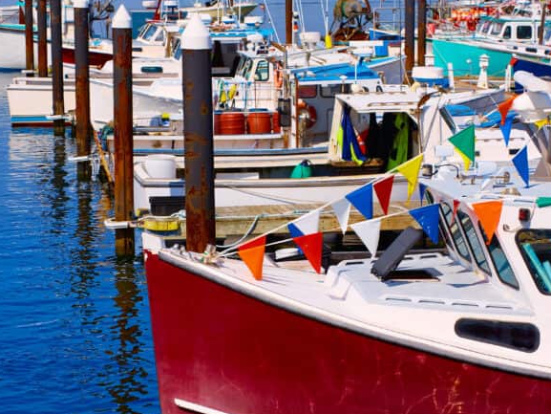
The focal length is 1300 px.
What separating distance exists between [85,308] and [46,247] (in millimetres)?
4689

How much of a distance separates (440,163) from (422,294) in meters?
2.20

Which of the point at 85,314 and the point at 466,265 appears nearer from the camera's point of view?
the point at 466,265

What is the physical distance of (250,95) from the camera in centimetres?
2965

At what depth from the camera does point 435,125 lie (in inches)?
817

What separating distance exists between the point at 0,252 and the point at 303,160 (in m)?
6.09

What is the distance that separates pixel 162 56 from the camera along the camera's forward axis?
48810mm

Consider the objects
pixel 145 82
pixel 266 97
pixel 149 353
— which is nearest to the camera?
pixel 149 353

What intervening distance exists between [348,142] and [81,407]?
7.91 m

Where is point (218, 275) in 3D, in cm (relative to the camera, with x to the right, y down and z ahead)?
(-54, 65, 1230)

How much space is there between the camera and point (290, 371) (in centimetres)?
1246

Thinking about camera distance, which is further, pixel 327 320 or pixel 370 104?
pixel 370 104

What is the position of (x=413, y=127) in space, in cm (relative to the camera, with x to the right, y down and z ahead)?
(231, -132, 2162)

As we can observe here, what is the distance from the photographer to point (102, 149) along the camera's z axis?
95.7 feet

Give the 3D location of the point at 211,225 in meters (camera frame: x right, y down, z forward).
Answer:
(-0.67, 0.19, 13.55)

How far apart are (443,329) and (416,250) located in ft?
11.6

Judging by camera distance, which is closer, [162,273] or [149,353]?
[162,273]

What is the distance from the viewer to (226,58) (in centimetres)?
3409

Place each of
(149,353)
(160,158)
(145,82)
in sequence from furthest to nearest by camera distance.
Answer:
(145,82), (160,158), (149,353)

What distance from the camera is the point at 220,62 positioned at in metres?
34.1

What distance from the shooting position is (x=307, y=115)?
2634 cm

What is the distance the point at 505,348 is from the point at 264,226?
7175 millimetres

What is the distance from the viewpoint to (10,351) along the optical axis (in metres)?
18.5
